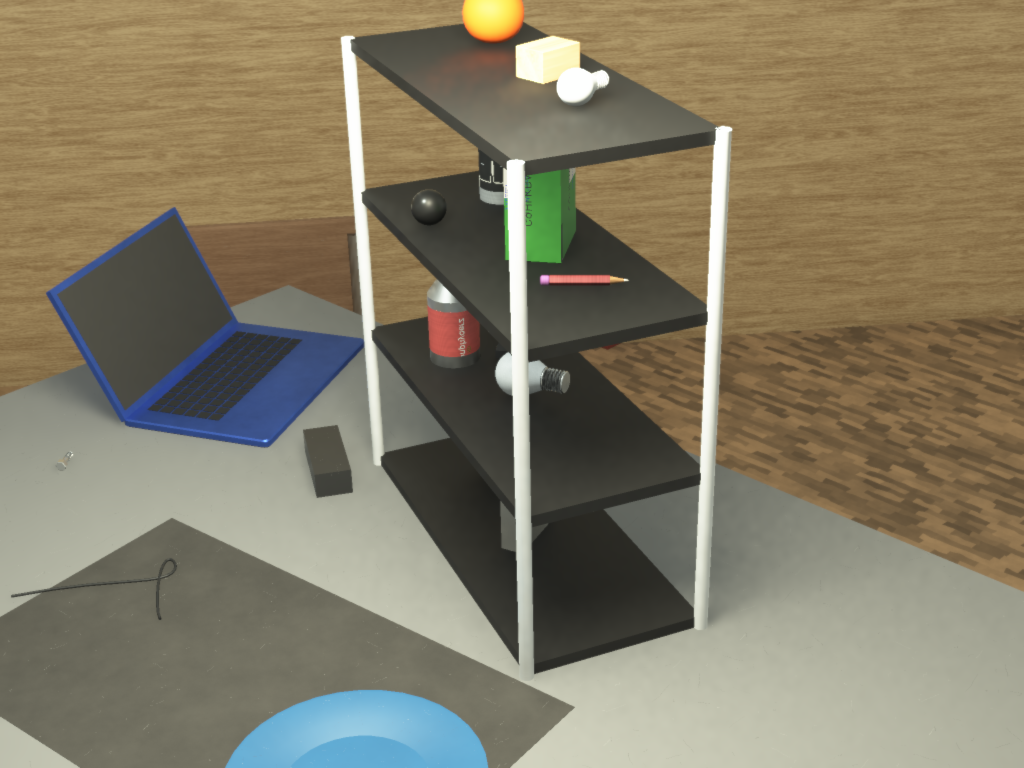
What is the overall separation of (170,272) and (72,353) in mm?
2030

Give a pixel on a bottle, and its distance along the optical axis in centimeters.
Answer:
(451,330), 169.7 centimeters

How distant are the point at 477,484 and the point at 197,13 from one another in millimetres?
2264

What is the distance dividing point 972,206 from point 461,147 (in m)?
1.481

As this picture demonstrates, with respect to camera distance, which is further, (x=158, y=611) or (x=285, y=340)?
(x=285, y=340)

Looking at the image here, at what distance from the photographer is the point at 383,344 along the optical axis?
1.781 m

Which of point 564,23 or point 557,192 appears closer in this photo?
point 557,192

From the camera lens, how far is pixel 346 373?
2145 mm

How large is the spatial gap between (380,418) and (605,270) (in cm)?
48.3

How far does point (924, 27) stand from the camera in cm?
392.6

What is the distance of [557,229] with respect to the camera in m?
1.510

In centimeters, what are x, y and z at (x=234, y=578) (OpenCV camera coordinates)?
(-32.0, 22.4, 168.7)

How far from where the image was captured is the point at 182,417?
6.597 ft

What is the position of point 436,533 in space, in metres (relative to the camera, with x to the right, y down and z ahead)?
(-0.090, 0.178, 1.738)

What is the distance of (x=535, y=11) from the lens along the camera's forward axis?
12.421 feet

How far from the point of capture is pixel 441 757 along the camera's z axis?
1400 mm

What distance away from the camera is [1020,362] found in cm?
409.1

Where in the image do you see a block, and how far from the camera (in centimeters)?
(327, 461), 185.3 centimeters

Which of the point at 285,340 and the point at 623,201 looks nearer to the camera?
the point at 285,340
